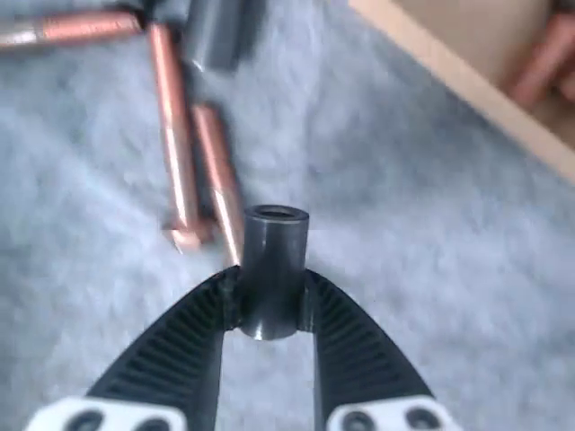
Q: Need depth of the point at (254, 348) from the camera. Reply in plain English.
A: 18.5 centimeters, roughly.
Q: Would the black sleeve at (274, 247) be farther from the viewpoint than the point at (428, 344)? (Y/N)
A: N.
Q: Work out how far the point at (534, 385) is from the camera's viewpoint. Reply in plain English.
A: Roughly 19.2 centimeters.
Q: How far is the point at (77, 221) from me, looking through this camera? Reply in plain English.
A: It's 15.9 centimeters away.
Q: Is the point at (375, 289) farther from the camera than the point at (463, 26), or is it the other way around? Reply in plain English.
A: The point at (375, 289) is further.
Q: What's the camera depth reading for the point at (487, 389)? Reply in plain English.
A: Roughly 19.3 centimeters from the viewpoint.
